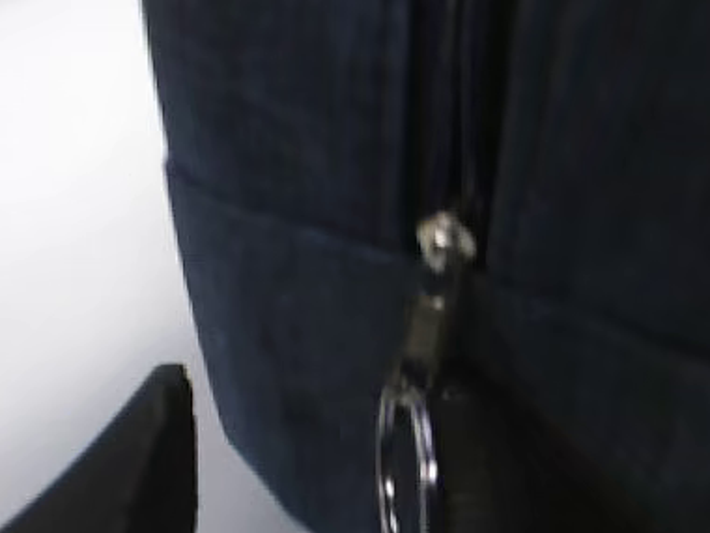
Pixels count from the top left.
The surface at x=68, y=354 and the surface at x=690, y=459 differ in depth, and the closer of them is the surface at x=690, y=459.
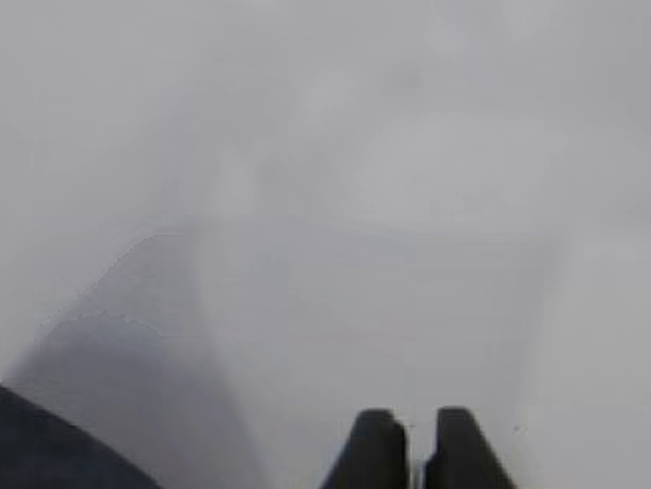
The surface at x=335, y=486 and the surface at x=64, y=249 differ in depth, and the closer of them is the surface at x=335, y=486.
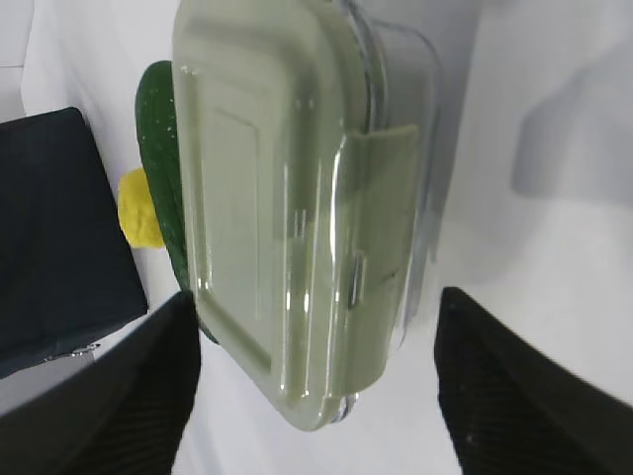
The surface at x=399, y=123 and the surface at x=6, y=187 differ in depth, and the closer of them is the surface at x=399, y=123.
